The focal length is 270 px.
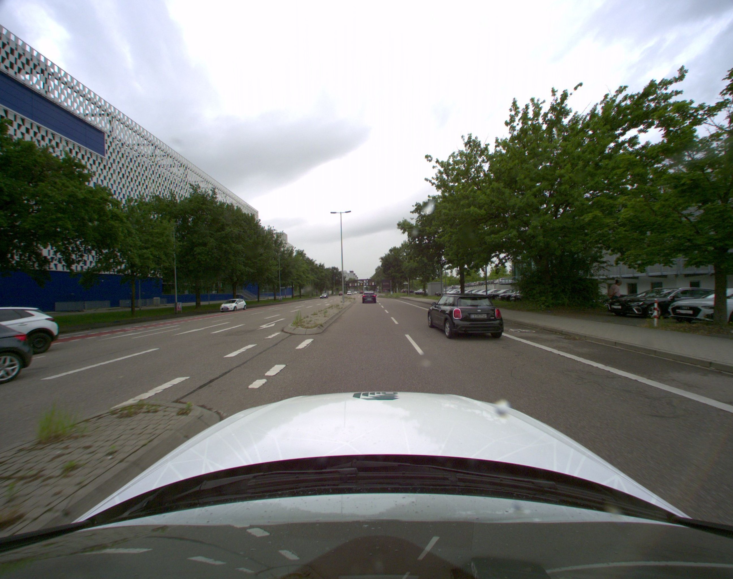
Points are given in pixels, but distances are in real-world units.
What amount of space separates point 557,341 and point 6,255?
33.1m

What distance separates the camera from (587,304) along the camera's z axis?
52.4 feet

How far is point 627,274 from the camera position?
28.6m

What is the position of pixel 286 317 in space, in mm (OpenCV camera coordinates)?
(-5626, 1897, 18139)

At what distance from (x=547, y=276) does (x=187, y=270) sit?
1672 inches

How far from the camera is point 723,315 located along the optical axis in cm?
831

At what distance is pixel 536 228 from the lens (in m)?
15.0

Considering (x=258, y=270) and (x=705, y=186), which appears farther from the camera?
(x=258, y=270)

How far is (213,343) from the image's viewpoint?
29.0 feet

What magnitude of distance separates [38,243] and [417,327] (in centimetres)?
2589

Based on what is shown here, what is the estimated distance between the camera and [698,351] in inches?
235

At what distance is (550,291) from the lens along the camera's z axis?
17.0 metres

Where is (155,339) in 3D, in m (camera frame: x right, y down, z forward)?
(-8.49, 2.01, 10.77)

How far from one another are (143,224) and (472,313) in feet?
98.3

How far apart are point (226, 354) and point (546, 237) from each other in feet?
47.3

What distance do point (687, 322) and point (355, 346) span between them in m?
10.8

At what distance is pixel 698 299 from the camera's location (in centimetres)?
1036

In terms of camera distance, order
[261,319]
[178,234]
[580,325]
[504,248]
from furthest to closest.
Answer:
[178,234] > [504,248] > [261,319] > [580,325]

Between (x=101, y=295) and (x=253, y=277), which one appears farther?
(x=253, y=277)

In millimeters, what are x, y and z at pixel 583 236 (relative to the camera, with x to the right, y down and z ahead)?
(10018, -2413, 12982)

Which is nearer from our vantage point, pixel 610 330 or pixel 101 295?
pixel 610 330

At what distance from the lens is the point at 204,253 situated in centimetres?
3287

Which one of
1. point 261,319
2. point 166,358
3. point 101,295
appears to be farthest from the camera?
point 101,295
